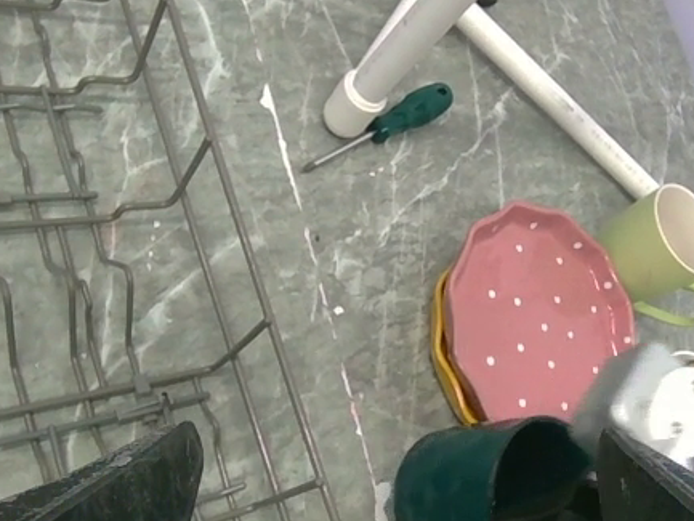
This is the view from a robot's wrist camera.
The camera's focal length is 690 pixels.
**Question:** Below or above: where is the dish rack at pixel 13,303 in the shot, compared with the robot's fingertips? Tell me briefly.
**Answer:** The dish rack at pixel 13,303 appears above the robot's fingertips in the shot.

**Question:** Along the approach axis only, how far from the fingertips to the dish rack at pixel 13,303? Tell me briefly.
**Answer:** The dish rack at pixel 13,303: 0.17 m.

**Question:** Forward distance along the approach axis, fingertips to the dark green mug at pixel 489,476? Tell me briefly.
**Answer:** Around 0.09 m forward.

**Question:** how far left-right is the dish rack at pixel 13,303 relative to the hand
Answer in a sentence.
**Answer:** That's 0.21 m left.

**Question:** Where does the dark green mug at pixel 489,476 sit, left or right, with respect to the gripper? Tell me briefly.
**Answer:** Right, judging by the image.

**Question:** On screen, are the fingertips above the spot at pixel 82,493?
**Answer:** Yes.

